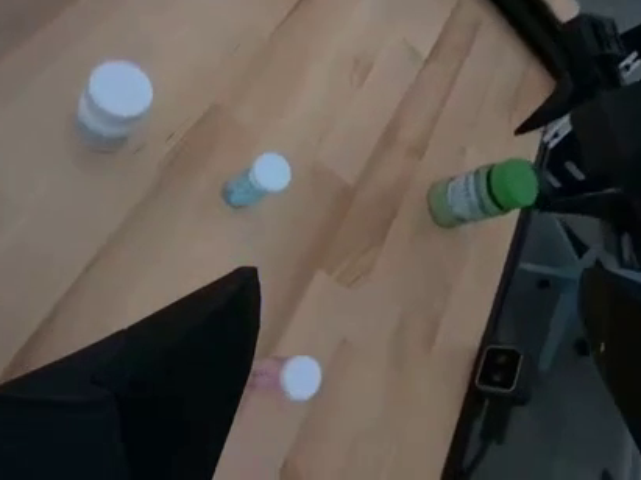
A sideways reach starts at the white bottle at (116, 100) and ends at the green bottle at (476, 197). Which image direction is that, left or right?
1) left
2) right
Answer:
2)
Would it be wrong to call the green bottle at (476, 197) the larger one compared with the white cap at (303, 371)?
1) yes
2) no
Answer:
2)
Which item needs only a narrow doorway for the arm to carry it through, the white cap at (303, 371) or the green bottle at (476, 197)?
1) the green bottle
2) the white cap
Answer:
2)
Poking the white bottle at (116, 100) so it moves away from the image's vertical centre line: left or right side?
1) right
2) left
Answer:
1)
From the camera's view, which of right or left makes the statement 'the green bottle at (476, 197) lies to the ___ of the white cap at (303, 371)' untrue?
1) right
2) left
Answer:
2)
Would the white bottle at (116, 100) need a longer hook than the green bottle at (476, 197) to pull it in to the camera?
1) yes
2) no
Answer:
2)
